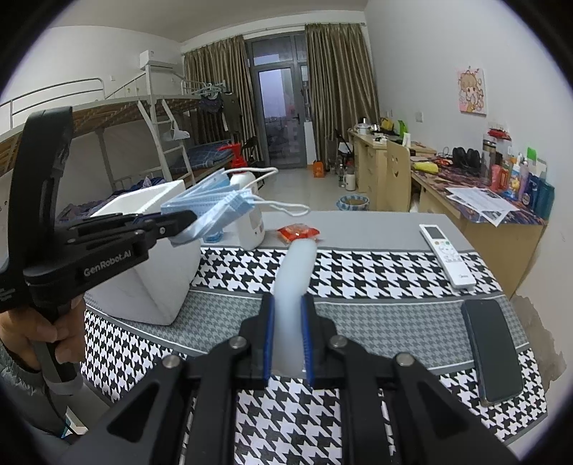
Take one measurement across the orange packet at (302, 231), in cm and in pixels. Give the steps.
Actual span ≈ 7.6 cm
Edge pixels: (279, 235), (317, 230)
Span in pixels = √((317 − 279)² + (235 − 230)²) = 38 px
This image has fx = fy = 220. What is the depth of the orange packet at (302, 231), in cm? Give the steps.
Distance = focal length × actual span / span in pixels = 220 × 7.6 / 38 = 44.0 cm
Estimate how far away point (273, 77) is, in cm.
302.3
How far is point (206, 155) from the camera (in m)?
3.070
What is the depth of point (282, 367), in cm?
10.2
